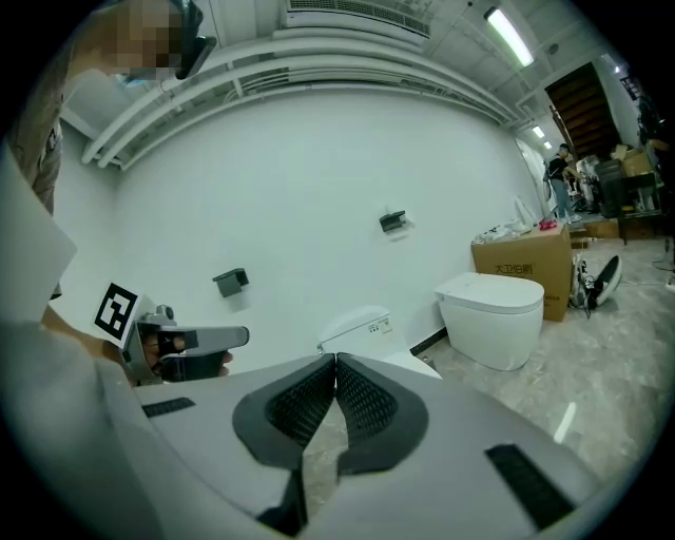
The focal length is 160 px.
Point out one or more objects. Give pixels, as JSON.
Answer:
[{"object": "cardboard box", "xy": [525, 254]}]

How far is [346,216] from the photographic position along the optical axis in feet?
3.424

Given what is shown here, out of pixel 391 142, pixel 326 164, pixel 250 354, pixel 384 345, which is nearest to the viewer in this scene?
pixel 384 345

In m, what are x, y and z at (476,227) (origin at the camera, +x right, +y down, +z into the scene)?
(1.376, -0.424, 1.276)

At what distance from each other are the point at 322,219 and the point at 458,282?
1069 mm

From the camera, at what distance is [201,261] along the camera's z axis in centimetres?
86.7

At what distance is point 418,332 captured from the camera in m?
1.117

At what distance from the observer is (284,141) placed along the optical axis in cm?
97.9

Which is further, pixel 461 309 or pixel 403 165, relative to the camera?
pixel 403 165

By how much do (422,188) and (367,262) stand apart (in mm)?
823

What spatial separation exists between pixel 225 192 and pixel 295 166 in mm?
529

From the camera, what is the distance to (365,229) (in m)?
1.064

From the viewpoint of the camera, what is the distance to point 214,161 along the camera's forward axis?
0.881 meters

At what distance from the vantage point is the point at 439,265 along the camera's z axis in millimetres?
1165

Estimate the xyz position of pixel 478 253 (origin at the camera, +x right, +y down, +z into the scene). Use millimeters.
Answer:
(1280, -146, 1183)

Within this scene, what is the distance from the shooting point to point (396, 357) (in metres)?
0.663

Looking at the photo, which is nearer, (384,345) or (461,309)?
(384,345)

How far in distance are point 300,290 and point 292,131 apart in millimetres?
1226
